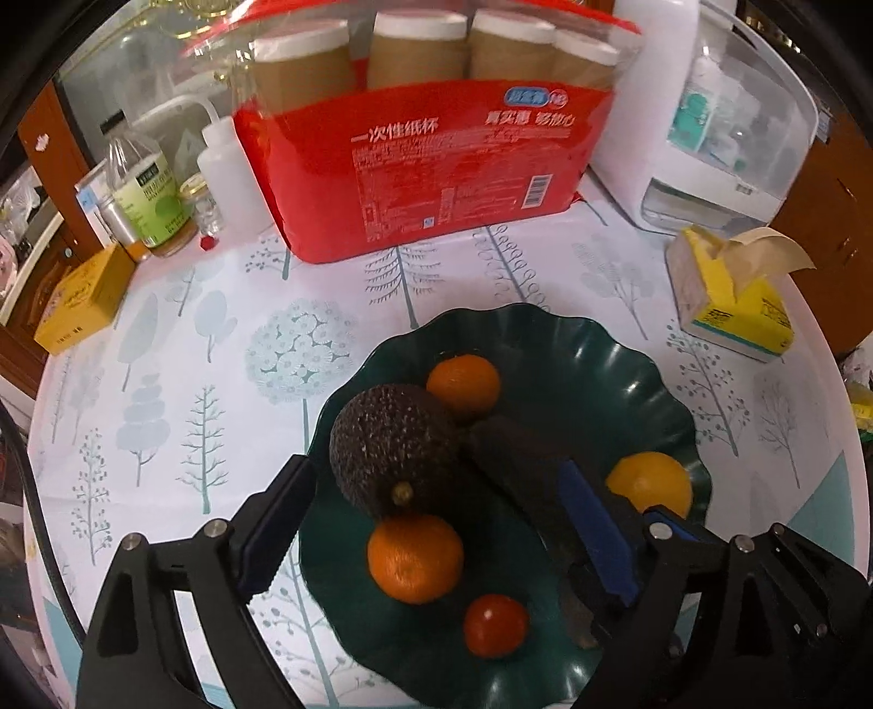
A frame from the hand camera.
Input: Does a 0.085 metres opening suffice to grasp the dark avocado across its width? True or false?
Output: True.
Input: Which has the lower depth value, the green dish or the small yellow fruit located at (647,478)?
Output: Checking the green dish against the small yellow fruit located at (647,478), the one with less depth is the small yellow fruit.
